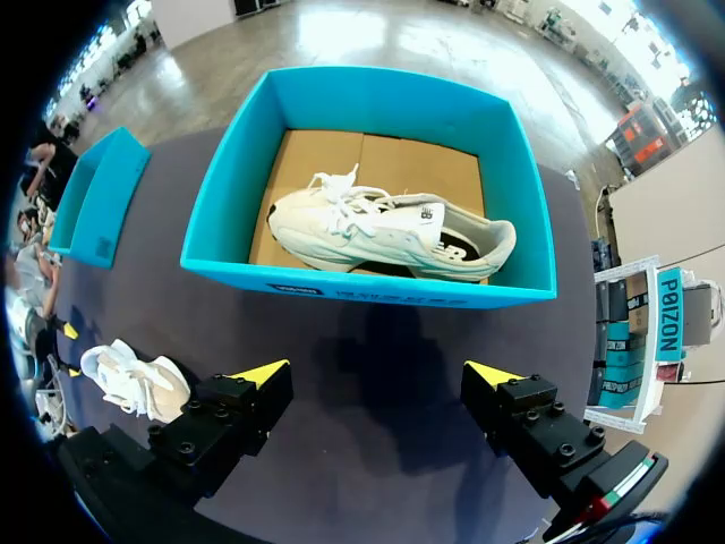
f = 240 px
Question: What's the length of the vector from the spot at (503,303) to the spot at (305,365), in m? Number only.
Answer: 0.262

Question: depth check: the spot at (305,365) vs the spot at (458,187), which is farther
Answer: spot at (458,187)

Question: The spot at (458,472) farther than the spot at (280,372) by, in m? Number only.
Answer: 0.184

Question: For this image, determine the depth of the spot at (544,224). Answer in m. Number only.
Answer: 0.212

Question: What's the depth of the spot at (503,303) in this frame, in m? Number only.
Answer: 0.253

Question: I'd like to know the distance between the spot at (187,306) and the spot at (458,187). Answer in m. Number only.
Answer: 0.479

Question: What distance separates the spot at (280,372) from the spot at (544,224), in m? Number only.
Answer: 0.274

